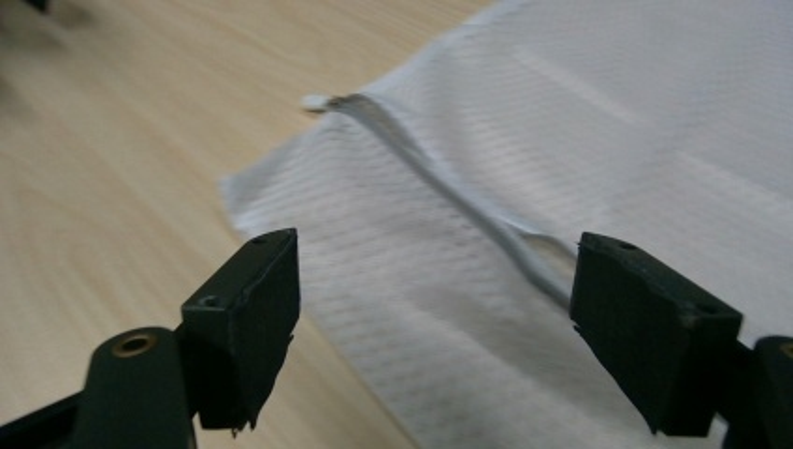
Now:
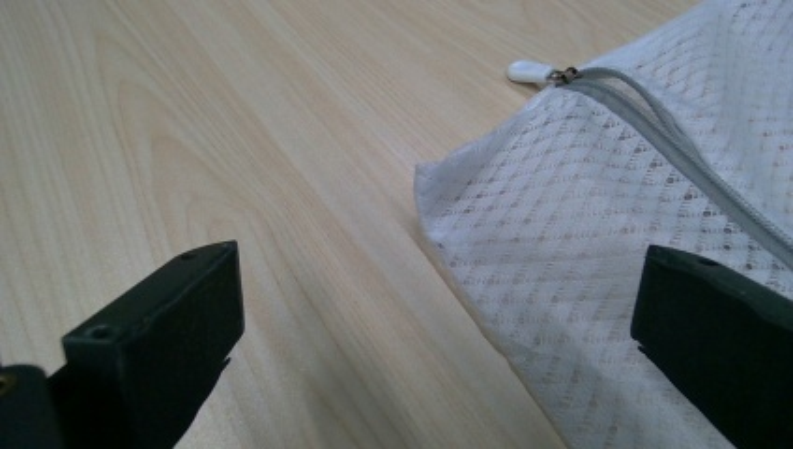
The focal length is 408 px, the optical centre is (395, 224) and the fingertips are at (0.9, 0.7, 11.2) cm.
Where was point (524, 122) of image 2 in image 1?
[303, 139]
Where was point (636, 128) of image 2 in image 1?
[380, 137]
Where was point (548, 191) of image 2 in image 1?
[320, 188]
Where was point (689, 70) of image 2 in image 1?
[422, 90]
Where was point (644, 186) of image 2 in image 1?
[384, 177]
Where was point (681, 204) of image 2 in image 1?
[409, 187]
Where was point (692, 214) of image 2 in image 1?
[416, 193]
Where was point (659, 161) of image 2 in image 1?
[394, 159]
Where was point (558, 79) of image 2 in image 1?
[333, 105]
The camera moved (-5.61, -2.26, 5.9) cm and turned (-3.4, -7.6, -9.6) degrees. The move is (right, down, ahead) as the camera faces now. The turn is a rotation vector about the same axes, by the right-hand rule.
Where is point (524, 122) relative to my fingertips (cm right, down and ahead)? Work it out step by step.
In image 1: (303, 139)
Lens distortion: small
Corrected for the turn = (303, 139) rotated by (3.4, 7.6, 9.6) degrees = (375, 106)
Disparity in x = 375 - 524 = -149 px
Pixels from centre = 375 - 395 = -20 px
Depth = (focal length · move right - pixels from centre · move ahead) / disparity = (408 · (-5.61) - (-20) · 5.9) / (-149) = (-2288.88 - (-118)) / (-149) = -2170.88 / (-149) = 14.6 cm
Right of the camera = (x - centre x) · depth / focal length = (524 - 395) · 14.6 / 408 = 4.6 cm
Down from the camera = (y - centre y) · depth / focal length = (122 - 224) · 14.6 / 408 = -3.6 cm
From the fingertips = (right, down, depth) - fingertips = (4.6, -3.6, 14.6) - (0.9, 0.7, 11.2) = (3.7, -4.3, 3.4) cm
Between the fingers? no
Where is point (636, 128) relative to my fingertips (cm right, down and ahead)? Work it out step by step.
In image 1: (380, 137)
Lens distortion: small
Corrected for the turn = (380, 137) rotated by (3.4, 7.6, 9.6) degrees = (451, 114)
Disparity in x = 451 - 636 = -185 px
Pixels from centre = 451 - 395 = 56 px
Depth = (focal length · move right - pixels from centre · move ahead) / disparity = (408 · (-5.61) - 56 · 5.9) / (-185) = (-2288.88 - 330.4) / (-185) = -2619.28 / (-185) = 14.2 cm
Right of the camera = (x - centre x) · depth / focal length = (636 - 395) · 14.2 / 408 = 8.4 cm
Down from the camera = (y - centre y) · depth / focal length = (128 - 224) · 14.2 / 408 = -3.3 cm
From the fingertips = (right, down, depth) - fingertips = (8.4, -3.3, 14.2) - (0.9, 0.7, 11.2) = (7.5, -4.0, 3.0) cm
Between the fingers? no
